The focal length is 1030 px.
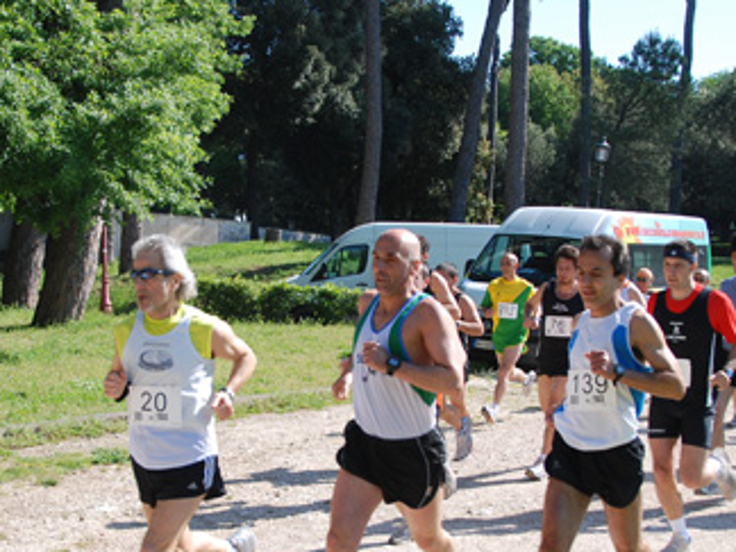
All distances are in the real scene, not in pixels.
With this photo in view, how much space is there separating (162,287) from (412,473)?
1366 mm

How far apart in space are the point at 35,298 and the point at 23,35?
9.22 m

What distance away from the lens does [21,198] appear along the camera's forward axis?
52.7 feet

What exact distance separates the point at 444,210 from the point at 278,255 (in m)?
11.2

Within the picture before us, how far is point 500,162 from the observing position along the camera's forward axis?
168 feet

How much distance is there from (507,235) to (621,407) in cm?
1363

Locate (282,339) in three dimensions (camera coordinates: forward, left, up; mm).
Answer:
(18450, 1538, -1152)

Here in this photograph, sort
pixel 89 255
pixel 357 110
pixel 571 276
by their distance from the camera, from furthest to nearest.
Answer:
pixel 357 110 → pixel 89 255 → pixel 571 276

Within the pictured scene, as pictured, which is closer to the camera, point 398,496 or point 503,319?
point 398,496

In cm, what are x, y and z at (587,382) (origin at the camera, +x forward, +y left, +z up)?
(480, -102, -50)

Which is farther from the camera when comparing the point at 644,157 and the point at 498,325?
the point at 644,157

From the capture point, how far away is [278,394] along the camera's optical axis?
12529 mm

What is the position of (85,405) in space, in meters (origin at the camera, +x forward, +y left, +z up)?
(11.07, 3.09, -1.41)

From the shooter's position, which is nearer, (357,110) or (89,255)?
(89,255)

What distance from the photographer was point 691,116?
53.5 m

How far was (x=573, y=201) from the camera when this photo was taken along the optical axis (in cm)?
5325

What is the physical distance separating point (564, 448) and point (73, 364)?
10.5m

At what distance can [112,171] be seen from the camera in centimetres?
1553

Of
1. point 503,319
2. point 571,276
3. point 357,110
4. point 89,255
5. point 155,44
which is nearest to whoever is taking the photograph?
point 571,276

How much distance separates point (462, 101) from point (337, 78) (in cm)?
634

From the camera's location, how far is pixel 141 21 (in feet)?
56.2

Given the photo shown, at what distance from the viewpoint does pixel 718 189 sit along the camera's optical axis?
54.9 metres

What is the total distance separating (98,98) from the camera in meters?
15.6
